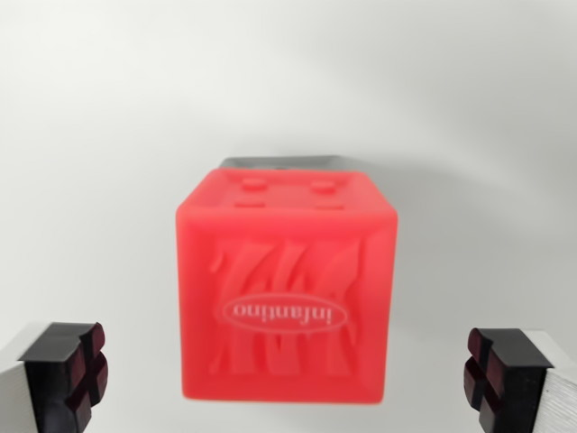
Q1. Where along the depth axis is the spot at pixel (194, 109), counting from the camera? Roughly is fine. Answer in a sentence.
A1. The distance between the lens and the spot at pixel (194, 109) is 0.21 m.

Q2. camera to the spot at pixel (168, 386) longer than camera to the spot at pixel (41, 107)?
A2. Yes.

Q3. From the camera's point of view, how much farther is the spot at pixel (336, 96) than the spot at pixel (255, 332)? Roughly is fine. Answer in a sentence.
A3. From the camera, the spot at pixel (336, 96) is more distant than the spot at pixel (255, 332) by 0.08 m.

Q4. Please tell me the depth of the spot at pixel (501, 49) as seen from the camera. Roughly is fine. Answer in a sentence.
A4. The spot at pixel (501, 49) sits 0.20 m from the camera.

Q5. Checking: how far is the spot at pixel (41, 107) from the spot at pixel (194, 109)? Roughly is fine. Answer in a sentence.
A5. As the crow flies, the spot at pixel (41, 107) to the spot at pixel (194, 109) is 0.07 m.

Q6. Can you measure the spot at pixel (336, 96) to the spot at pixel (501, 49)? Roughly is fine. Answer in a sentence.
A6. Measured point to point, the spot at pixel (336, 96) and the spot at pixel (501, 49) are 0.07 m apart.

Q7. Give the 3D distance separating the spot at pixel (168, 386) and the spot at pixel (385, 407). Roughly is fine. Answer in a sentence.
A7. The segment joining the spot at pixel (168, 386) and the spot at pixel (385, 407) has a length of 0.12 m.

